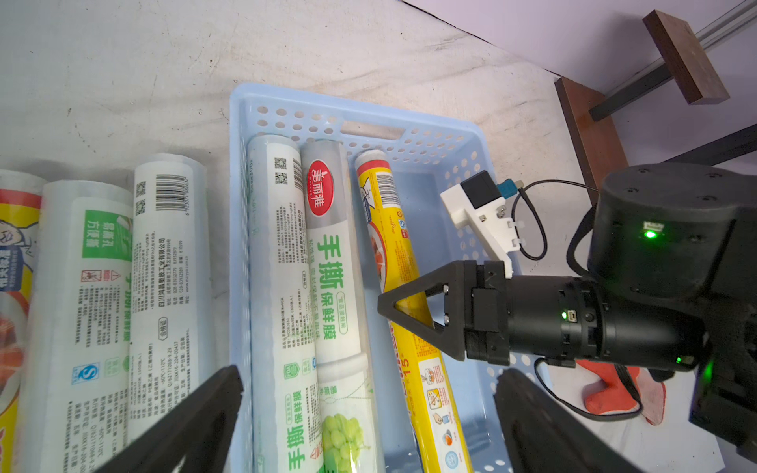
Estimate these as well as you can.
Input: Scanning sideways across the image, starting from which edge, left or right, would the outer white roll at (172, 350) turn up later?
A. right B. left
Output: A.
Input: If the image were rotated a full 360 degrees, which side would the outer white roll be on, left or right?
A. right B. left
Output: B.
